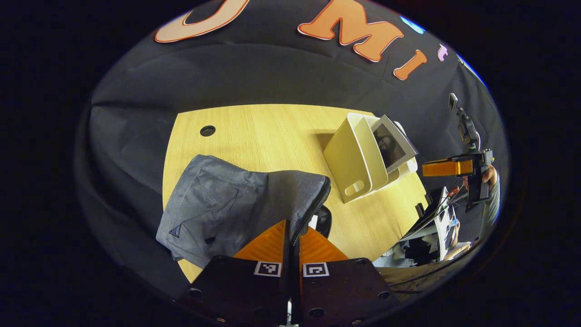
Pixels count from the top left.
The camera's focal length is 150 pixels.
Operator: Camera-wise, the surface at <404, 154> or the surface at <352, 74>, which is closer?
Robot: The surface at <404, 154>
Operator: Is the surface at <217, 240> or the surface at <355, 213> the nearer one?
Robot: The surface at <217, 240>
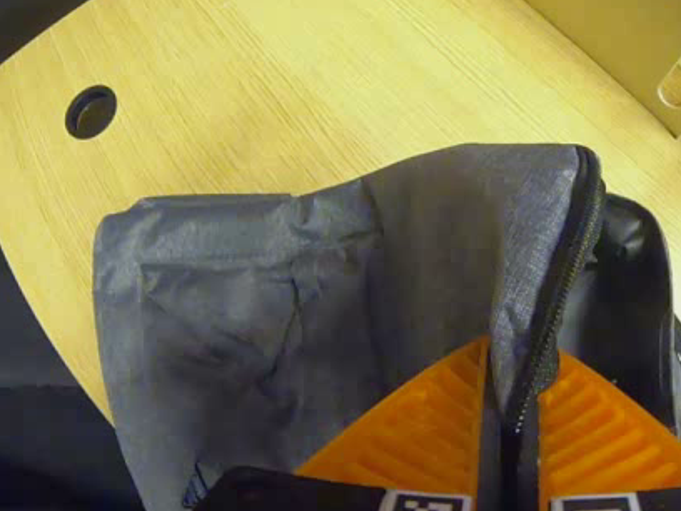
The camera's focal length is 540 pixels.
Operator: Camera-wise, the surface at <311, 288> or the surface at <102, 212>, which is closer?
Robot: The surface at <311, 288>
Operator: Is the surface at <179, 226> or the surface at <539, 261> the nearer one?
Robot: The surface at <539, 261>
